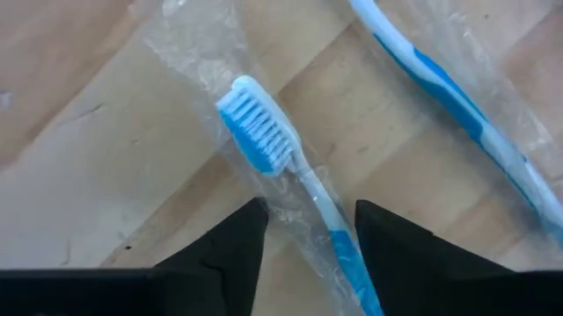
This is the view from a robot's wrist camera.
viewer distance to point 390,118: 9.5 centimeters
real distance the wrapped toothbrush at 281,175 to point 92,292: 6.2 centimeters
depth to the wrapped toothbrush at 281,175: 9.1 centimeters
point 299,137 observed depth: 8.9 centimeters
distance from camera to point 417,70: 8.6 centimeters
